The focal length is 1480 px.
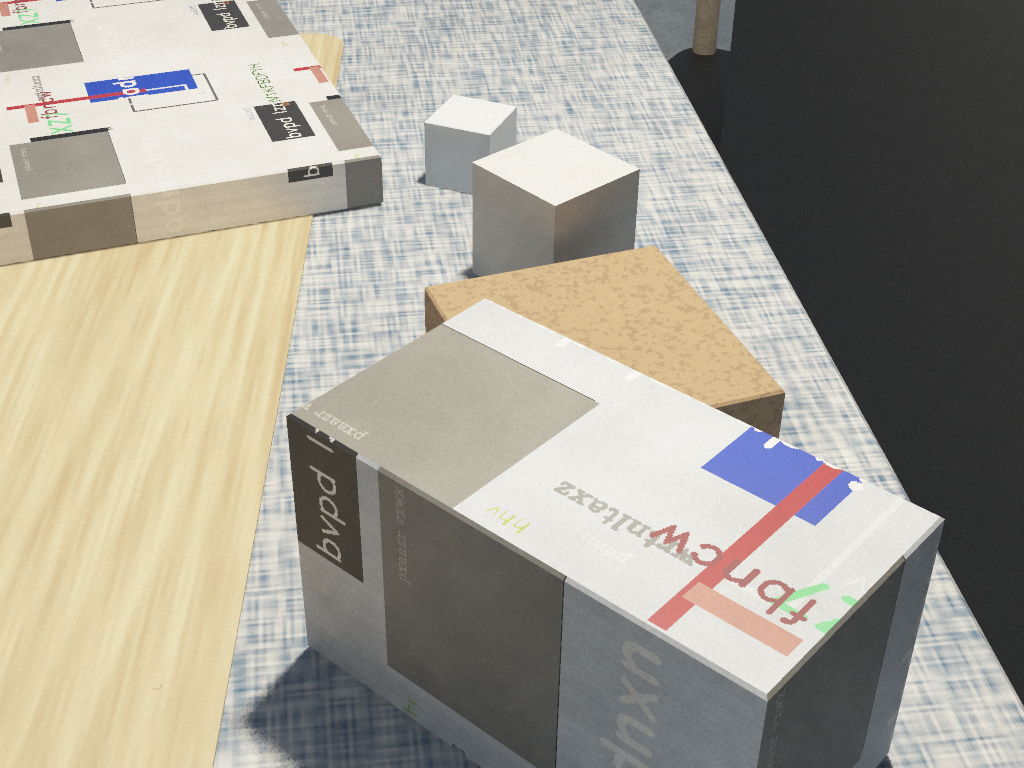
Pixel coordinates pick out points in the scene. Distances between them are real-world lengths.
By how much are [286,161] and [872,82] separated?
40.5 centimetres

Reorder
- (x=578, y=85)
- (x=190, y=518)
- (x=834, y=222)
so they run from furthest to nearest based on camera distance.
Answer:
(x=834, y=222)
(x=578, y=85)
(x=190, y=518)

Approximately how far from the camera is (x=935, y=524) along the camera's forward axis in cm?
30.4

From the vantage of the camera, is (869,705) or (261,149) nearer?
(869,705)

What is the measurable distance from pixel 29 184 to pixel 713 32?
1.318 meters

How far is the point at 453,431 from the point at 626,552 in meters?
0.053

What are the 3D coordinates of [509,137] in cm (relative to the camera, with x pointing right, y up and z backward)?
(-0.1, 9.6, -57.4)

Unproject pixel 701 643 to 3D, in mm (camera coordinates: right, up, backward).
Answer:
(35, -48, -275)

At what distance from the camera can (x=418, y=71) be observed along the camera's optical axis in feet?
2.185

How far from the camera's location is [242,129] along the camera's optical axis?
1.861ft

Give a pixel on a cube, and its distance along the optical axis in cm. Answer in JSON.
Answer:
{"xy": [465, 139], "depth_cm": 55.9}

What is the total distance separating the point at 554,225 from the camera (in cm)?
47.9

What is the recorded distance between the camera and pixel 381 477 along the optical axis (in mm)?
317

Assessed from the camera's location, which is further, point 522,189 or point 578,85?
point 578,85

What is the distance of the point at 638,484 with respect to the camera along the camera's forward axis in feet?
1.025

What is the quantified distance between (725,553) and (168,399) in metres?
0.223

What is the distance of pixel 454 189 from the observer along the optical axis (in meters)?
0.573

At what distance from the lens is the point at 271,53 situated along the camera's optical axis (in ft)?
2.057

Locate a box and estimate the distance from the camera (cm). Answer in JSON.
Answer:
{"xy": [598, 563], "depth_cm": 29.2}
